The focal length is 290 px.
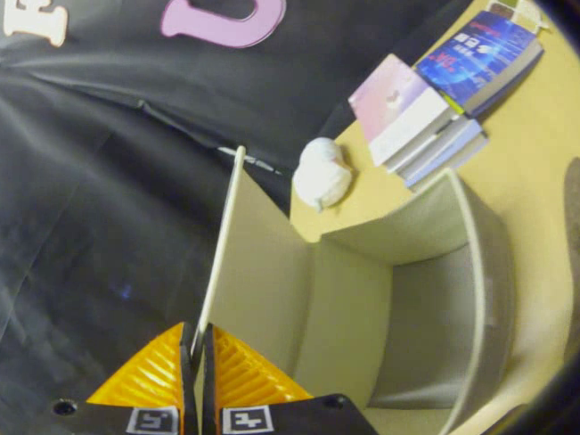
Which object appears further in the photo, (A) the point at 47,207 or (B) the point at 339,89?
(B) the point at 339,89

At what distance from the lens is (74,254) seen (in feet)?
1.804

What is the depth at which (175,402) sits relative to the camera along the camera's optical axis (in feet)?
0.222

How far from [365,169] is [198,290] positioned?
0.521 meters

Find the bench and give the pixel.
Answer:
(550, 132)

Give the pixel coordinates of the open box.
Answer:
[425,310]

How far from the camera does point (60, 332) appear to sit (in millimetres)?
463

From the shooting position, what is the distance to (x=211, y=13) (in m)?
0.570

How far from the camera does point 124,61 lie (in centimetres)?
65.6

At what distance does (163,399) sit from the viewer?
0.222 ft

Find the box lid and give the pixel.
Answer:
(247,256)

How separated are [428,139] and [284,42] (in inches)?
20.41

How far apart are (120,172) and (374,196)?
64.6 centimetres

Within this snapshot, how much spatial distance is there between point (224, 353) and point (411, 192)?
47.6 centimetres

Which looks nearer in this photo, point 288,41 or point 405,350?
point 405,350

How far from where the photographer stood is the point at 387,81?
481 millimetres

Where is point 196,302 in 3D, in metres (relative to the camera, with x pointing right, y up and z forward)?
(-0.224, -0.249, 0.680)

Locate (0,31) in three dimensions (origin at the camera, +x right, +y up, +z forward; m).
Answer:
(-0.887, 0.770, 0.398)

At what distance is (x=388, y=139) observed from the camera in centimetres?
43.4

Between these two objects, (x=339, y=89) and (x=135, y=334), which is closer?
(x=135, y=334)
